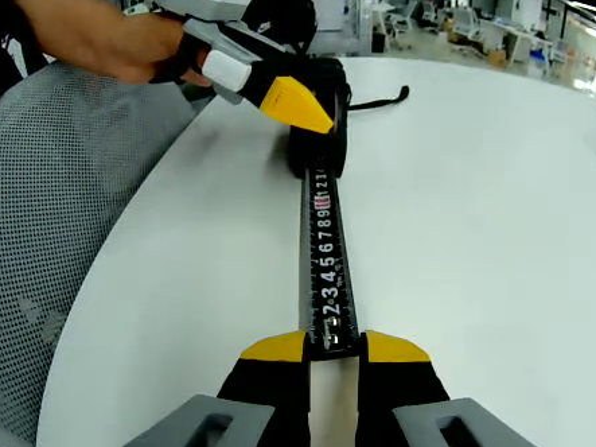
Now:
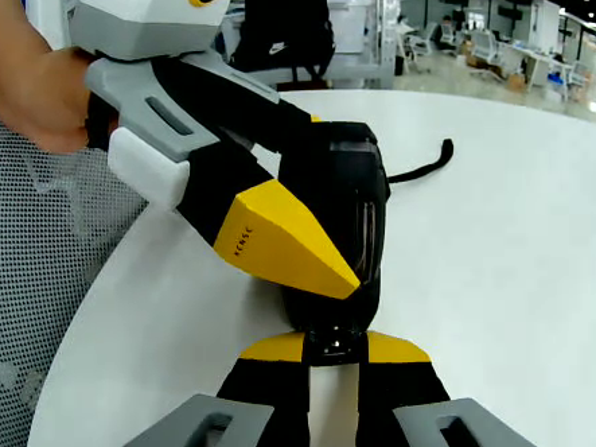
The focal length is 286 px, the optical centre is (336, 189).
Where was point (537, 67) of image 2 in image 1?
[519, 44]
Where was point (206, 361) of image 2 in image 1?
[240, 203]
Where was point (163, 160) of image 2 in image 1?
[239, 64]
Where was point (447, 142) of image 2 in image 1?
[405, 87]
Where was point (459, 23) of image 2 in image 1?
[441, 1]
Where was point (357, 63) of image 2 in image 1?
[337, 39]
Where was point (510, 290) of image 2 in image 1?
[442, 166]
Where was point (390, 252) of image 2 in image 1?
[358, 145]
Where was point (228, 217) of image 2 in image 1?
[270, 88]
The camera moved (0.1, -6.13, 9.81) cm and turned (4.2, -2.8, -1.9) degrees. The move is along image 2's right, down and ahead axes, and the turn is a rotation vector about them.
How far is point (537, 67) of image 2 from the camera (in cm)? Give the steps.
In image 1: (519, 44)
Lens distortion: too large to triangulate
Estimated depth ≈ 311.0 cm
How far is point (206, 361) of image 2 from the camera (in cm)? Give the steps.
In image 1: (240, 203)
Lens distortion: too large to triangulate
Estimated depth ≈ 11.2 cm
